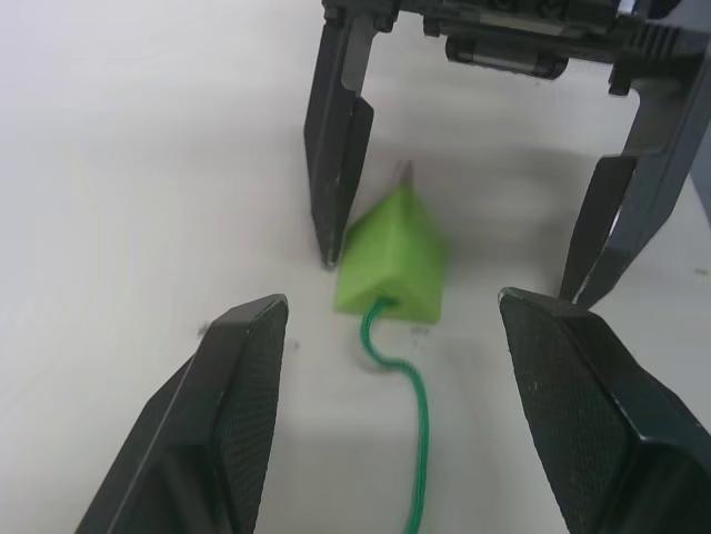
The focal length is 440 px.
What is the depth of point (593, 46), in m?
0.112
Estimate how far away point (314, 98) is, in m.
0.125
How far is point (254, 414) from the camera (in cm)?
7.0
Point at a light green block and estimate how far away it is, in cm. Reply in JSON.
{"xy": [393, 258], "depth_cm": 12.1}
